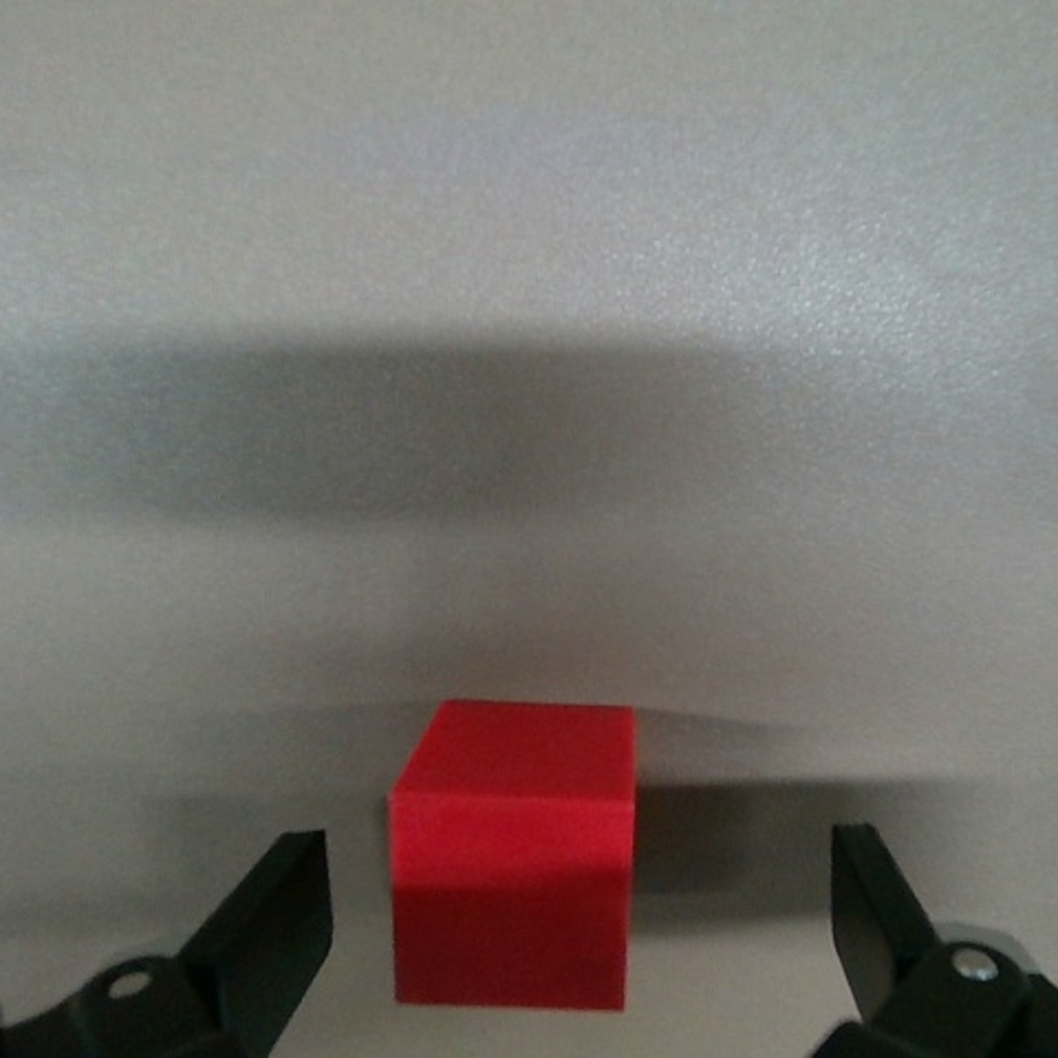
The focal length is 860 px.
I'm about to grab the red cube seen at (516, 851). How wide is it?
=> 35 millimeters
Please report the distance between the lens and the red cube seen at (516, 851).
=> 120 millimeters
